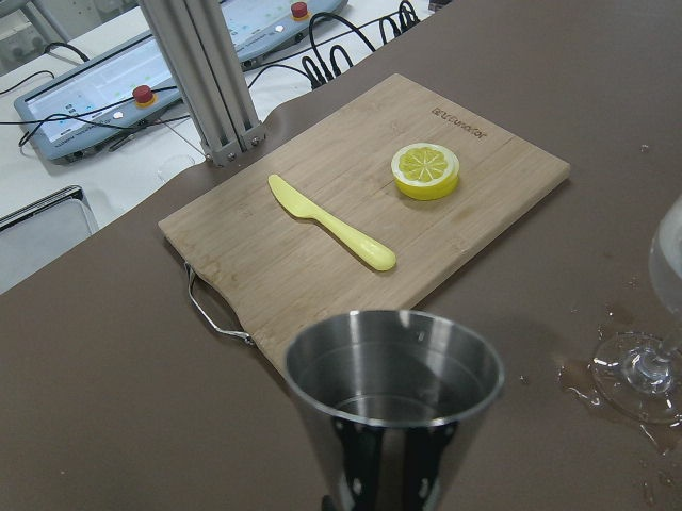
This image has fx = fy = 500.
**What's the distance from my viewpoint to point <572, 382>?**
I'd estimate 36.9 cm.

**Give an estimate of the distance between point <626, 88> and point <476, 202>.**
Looks like 30.7 cm.

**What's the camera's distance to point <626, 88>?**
It's 61.6 cm away.

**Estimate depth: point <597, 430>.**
34.5 cm.

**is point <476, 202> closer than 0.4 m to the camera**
No

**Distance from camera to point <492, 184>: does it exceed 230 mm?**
Yes

